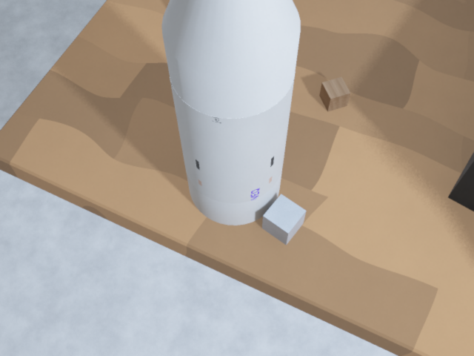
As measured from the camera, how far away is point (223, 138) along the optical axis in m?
0.340

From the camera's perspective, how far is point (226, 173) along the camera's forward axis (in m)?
0.378

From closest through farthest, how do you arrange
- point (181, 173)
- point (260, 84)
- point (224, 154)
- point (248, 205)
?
point (260, 84)
point (224, 154)
point (248, 205)
point (181, 173)

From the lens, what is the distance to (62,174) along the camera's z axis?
476 millimetres

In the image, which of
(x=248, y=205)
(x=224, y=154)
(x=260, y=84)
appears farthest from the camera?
(x=248, y=205)

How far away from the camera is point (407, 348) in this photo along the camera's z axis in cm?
40.7

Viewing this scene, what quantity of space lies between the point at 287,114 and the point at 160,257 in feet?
3.425

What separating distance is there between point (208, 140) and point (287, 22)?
9.2cm

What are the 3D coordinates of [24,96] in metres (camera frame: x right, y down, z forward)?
(-0.599, -0.229, 1.586)

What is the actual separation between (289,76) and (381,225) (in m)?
0.187

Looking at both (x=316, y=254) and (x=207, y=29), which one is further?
(x=316, y=254)

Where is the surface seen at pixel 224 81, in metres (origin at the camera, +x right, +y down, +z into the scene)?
(-0.006, -0.050, 0.292)

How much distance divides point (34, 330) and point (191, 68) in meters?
1.144

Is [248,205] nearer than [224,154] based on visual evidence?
No

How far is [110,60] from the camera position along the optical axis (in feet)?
1.757

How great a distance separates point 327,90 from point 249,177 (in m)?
0.149

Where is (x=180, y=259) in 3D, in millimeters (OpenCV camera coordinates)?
(-136, 195, 1351)

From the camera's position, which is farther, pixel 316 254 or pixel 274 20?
pixel 316 254

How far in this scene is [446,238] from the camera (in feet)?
1.464

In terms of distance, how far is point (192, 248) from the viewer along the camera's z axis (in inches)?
17.52

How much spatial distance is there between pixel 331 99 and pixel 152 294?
0.931 metres

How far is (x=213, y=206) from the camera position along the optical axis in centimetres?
43.0

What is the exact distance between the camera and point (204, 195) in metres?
0.421
